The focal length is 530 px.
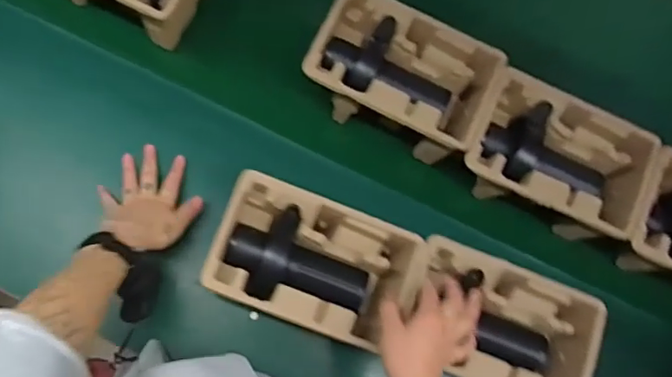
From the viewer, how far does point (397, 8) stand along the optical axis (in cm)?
69.4

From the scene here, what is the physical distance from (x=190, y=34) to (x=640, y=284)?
781mm

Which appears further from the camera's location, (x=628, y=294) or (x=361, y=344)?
(x=628, y=294)

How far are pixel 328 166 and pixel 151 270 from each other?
338 mm

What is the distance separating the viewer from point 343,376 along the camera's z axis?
2.228 feet

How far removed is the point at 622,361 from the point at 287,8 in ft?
2.438

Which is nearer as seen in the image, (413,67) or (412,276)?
(412,276)

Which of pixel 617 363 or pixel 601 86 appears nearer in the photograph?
pixel 617 363

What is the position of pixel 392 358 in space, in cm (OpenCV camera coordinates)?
(5.6, 17.3, 52.2)

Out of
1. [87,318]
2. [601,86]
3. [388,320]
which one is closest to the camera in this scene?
[87,318]

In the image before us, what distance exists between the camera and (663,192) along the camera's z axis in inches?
28.61

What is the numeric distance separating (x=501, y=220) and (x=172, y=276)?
483 millimetres

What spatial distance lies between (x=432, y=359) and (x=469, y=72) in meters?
0.364

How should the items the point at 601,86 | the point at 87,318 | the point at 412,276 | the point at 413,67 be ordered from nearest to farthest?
the point at 87,318 < the point at 412,276 < the point at 413,67 < the point at 601,86

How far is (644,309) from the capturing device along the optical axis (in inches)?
29.66

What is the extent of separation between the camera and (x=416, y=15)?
700 mm

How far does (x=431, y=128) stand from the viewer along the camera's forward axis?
66.8 centimetres

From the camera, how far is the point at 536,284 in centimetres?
64.8

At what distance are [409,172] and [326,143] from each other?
0.137 meters

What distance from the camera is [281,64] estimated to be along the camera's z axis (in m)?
0.915

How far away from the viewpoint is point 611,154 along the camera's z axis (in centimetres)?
70.7

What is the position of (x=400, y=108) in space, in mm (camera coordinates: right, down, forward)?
(74, -93, 653)

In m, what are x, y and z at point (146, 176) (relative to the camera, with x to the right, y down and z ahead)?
(-0.246, -0.014, 0.666)
